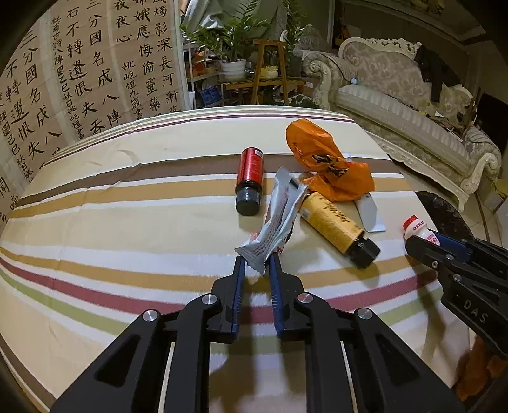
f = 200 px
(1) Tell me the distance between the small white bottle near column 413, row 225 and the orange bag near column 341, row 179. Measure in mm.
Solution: About 79 mm.
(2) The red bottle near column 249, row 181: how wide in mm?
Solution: About 21 mm, judging by the image.
